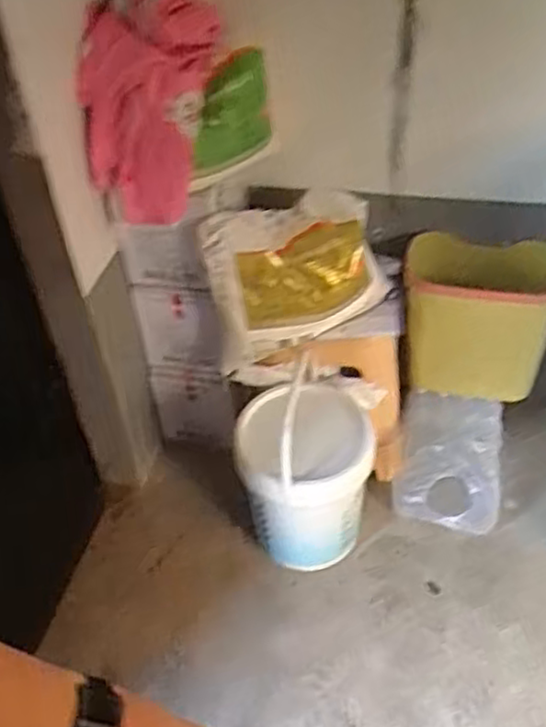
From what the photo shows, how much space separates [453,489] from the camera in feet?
5.612

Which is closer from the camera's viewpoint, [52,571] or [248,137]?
[248,137]

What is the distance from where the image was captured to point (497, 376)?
67.94 inches

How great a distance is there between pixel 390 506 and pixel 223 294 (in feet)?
2.295

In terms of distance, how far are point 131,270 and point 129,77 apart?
1.455ft

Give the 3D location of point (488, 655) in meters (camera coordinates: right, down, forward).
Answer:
(0.467, 0.633, 1.569)

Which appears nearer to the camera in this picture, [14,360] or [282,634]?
[14,360]

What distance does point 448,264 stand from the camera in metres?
1.714

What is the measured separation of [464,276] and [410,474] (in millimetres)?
495

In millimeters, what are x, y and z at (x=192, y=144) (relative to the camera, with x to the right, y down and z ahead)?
(-157, -429, 1381)

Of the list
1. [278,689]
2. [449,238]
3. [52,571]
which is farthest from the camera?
[52,571]

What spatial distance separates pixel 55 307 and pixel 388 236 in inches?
31.47

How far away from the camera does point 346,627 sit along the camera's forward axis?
1638 millimetres

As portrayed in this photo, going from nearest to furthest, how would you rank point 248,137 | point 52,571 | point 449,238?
point 248,137
point 449,238
point 52,571

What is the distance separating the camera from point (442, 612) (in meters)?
1.652

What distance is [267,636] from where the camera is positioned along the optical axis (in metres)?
1.631

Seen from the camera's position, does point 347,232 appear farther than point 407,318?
No

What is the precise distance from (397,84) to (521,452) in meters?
1.039

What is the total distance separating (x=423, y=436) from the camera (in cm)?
179.5

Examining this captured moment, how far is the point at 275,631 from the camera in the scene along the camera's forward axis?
1637 millimetres

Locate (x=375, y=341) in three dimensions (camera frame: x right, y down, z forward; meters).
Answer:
(0.229, -0.049, 1.596)

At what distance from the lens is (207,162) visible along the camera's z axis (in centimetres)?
142.7

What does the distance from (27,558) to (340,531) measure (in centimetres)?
81.2
